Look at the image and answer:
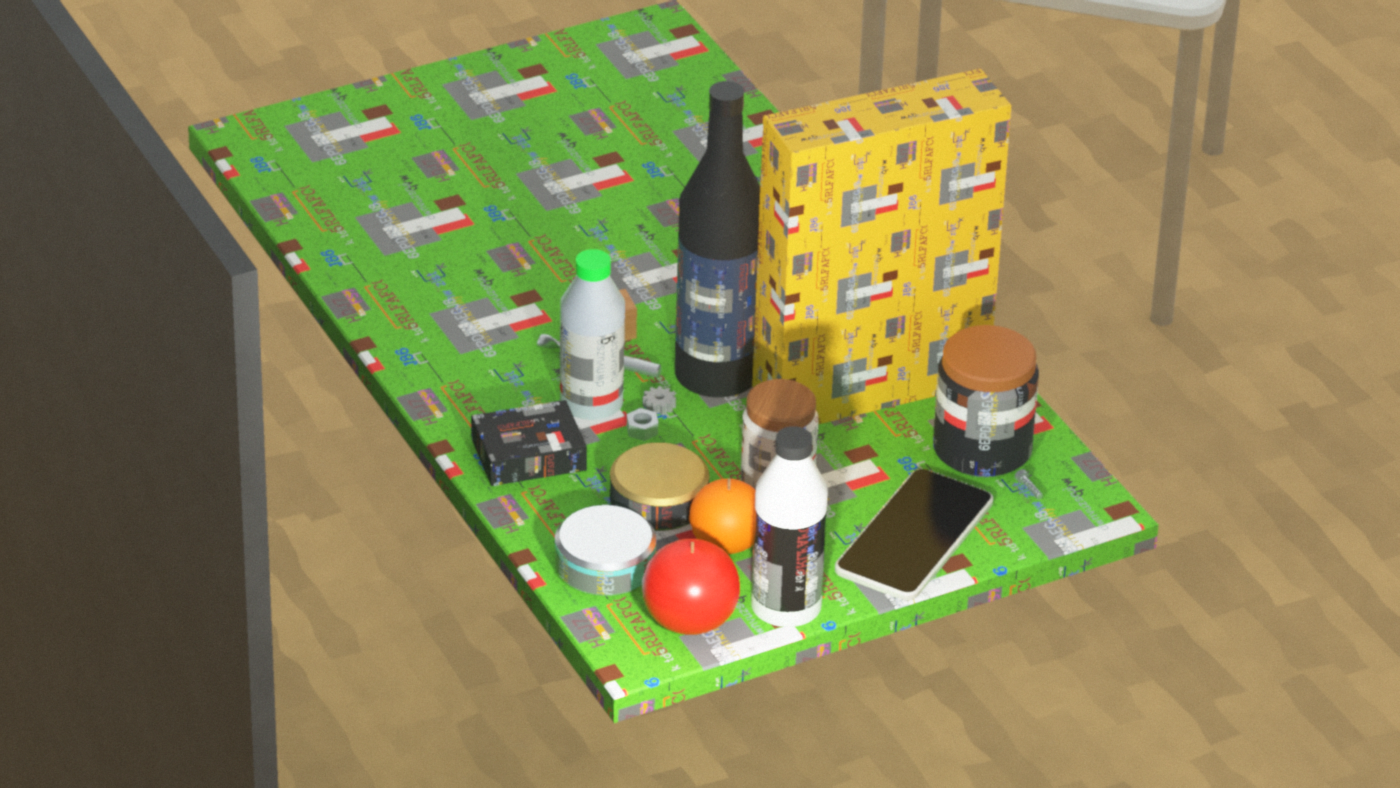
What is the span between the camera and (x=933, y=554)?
3984 mm

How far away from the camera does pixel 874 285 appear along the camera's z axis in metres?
4.06

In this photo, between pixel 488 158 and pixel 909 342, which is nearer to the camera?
pixel 909 342

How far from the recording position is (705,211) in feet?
13.28

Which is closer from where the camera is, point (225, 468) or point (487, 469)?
point (225, 468)

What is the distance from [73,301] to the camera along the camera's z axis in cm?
379.2

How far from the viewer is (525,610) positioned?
5.32 m

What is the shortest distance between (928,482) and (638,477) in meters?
0.25

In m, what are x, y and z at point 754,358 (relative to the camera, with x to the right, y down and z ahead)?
(0.048, -0.031, 4.138)

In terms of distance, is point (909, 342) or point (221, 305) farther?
point (909, 342)

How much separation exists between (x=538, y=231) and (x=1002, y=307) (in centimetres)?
153.1

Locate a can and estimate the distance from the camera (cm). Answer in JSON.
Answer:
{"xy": [658, 483], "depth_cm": 400.8}

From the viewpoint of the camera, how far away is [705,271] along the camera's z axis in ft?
13.39

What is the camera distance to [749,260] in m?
4.08

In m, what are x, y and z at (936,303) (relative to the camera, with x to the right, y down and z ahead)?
(0.206, -0.079, 4.105)

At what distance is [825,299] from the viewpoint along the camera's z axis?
4050 mm

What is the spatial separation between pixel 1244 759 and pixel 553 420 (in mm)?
1339

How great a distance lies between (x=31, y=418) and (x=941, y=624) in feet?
5.15

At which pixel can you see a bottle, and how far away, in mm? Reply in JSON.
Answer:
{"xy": [718, 258], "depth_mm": 4069}
